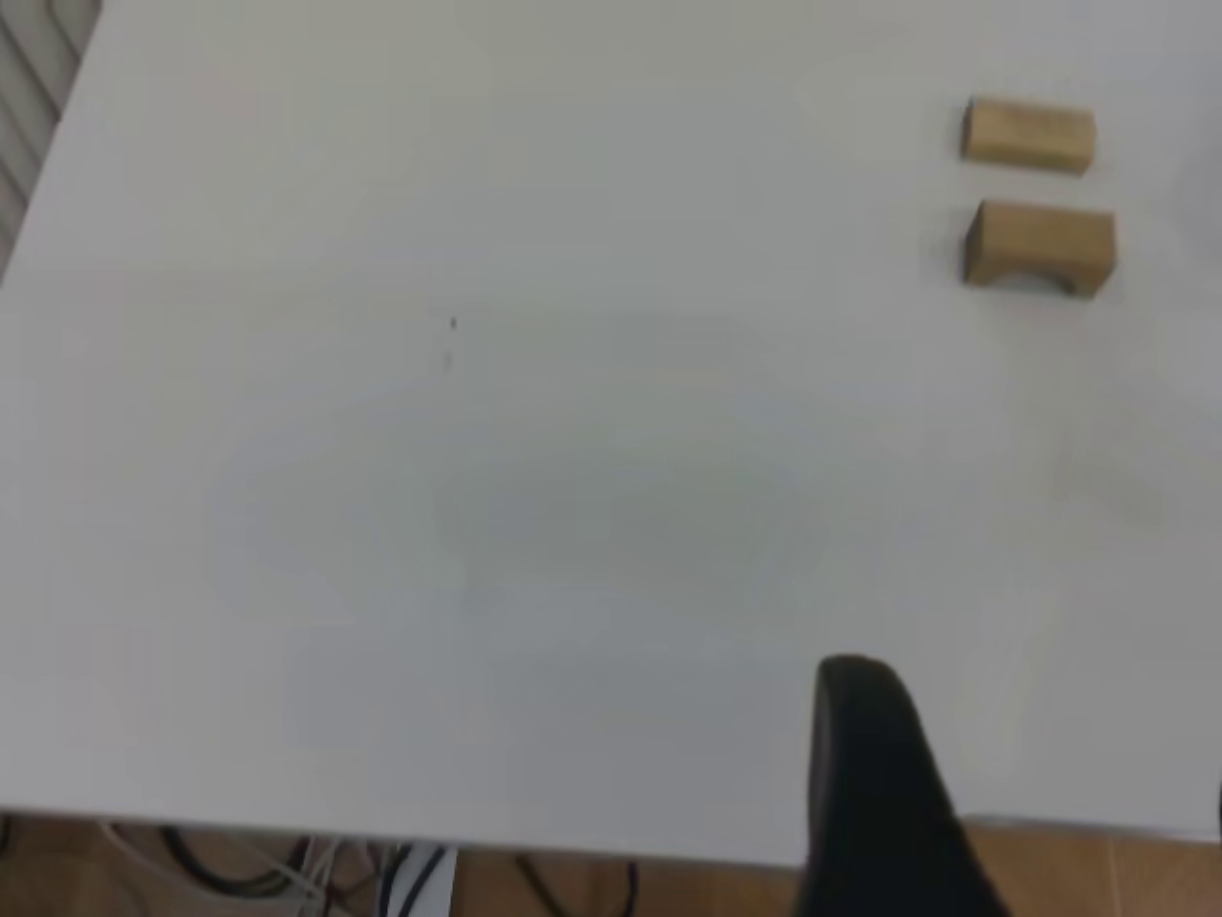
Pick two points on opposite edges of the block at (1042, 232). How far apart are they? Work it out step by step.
Real span ~ 3.1 cm
Endpoints: (1038, 274), (1045, 208)
Span in the image = sqrt((1045 - 1038)**2 + (274 - 208)**2) = 66 px
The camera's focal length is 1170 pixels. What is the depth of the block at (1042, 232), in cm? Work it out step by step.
Depth = focal length * real span / span in the image = 1170 * 3.1 / 66 = 55.0 cm
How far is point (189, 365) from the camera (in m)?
0.52
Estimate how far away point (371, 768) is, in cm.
44.8
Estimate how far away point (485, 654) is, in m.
0.47
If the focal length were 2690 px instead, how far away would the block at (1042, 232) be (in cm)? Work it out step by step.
Depth = focal length * real span / span in the image = 2690 * 3.1 / 66 = 126.3 cm
